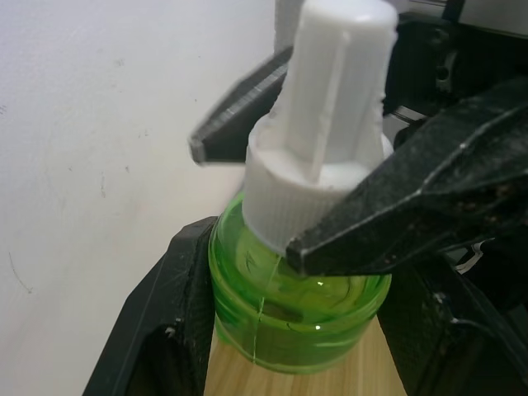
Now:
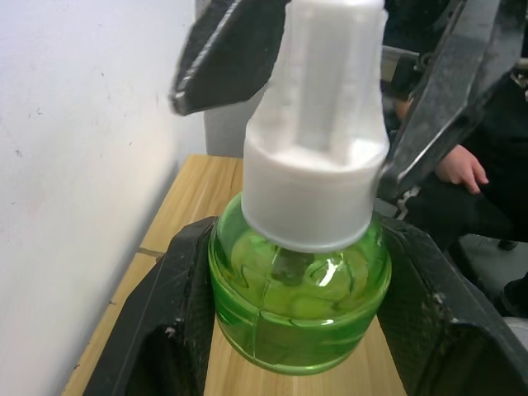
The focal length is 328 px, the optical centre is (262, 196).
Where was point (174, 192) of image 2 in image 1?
hidden
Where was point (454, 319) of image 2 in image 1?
on the gripper
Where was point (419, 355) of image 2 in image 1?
on the gripper
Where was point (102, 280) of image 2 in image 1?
hidden
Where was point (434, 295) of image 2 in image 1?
on the gripper
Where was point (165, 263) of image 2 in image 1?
on the gripper
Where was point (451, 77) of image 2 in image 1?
moved
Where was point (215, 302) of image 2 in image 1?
on the gripper
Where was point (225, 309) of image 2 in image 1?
on the gripper
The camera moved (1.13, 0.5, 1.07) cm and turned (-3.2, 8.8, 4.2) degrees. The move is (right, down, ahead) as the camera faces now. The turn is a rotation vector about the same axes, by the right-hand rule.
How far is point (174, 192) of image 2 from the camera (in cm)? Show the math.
Match in image 1: hidden, so can't triangulate
Depth ~ 51.9 cm
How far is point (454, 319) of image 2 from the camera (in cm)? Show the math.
Match in image 1: it moves with the camera, so can't triangulate
Depth ~ 5.5 cm
